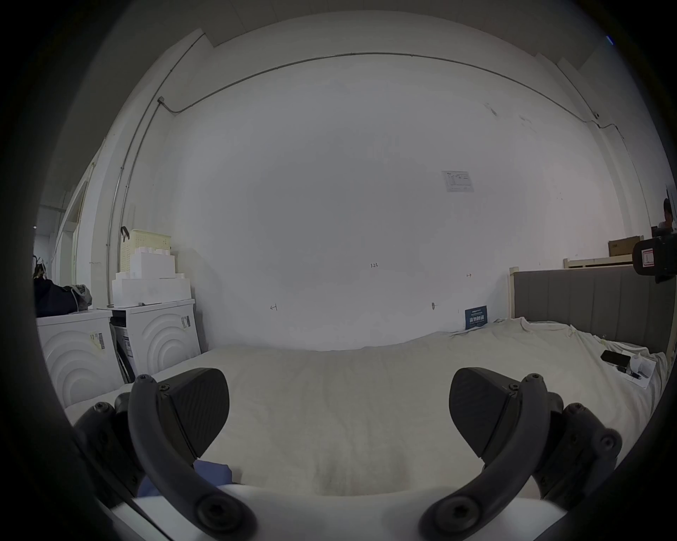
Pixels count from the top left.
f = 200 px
**Question:** Where along the depth axis is point [365, 341], counting from the camera? A rough figure will do. Spell it out.
**Answer:** one hundred fourteen centimetres

**Question:** Where along the depth axis is point [470, 241], counting from the camera? A rough figure will do. Spell it out.
**Answer:** one hundred eleven centimetres

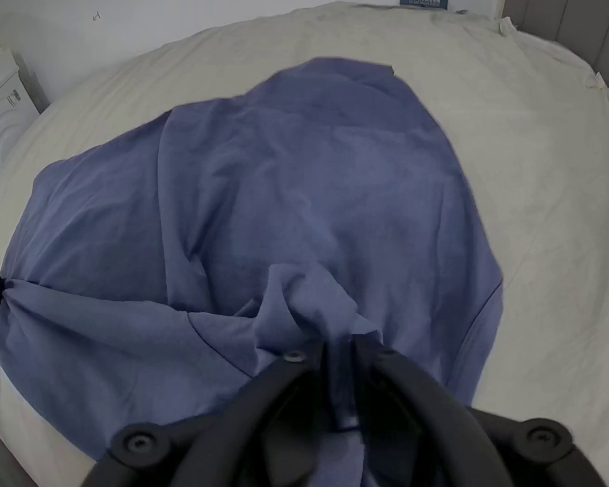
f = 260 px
**Question:** Where along the depth axis is point [153, 174], counting from the camera? A rough figure will do. Spell it out.
**Answer:** twenty-three centimetres

**Question:** Where along the depth axis is point [441, 113], counting from the camera? A rough figure will do. Spell it out.
**Answer:** twenty-two centimetres

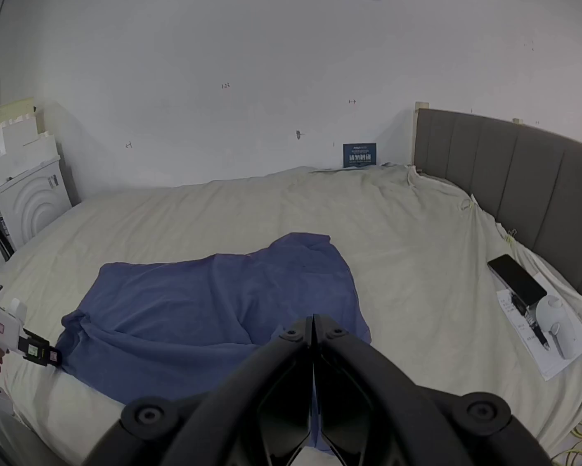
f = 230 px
**Question:** Where along the depth axis is point [457, 142], counting from the camera? A rough figure will do. Spell it out.
**Answer:** sixty-four centimetres

**Question:** Where along the depth axis is point [324, 132], counting from the camera? A rough figure will do. Spell it out.
**Answer:** one hundred eight centimetres

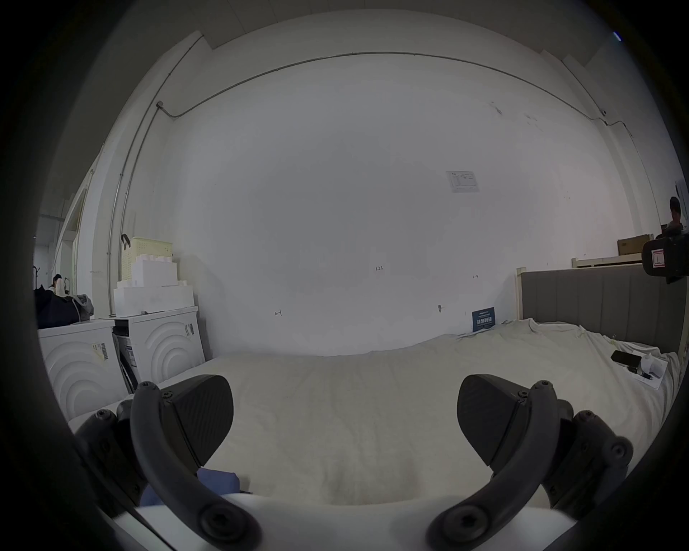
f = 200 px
**Question:** Where along the depth axis is point [336, 365], counting from the camera? A rough figure will do. Spell it out.
**Answer:** ninety-three centimetres

**Question:** Where along the depth axis is point [313, 327], counting from the camera? A rough figure will do. Spell it out.
**Answer:** one hundred nineteen centimetres

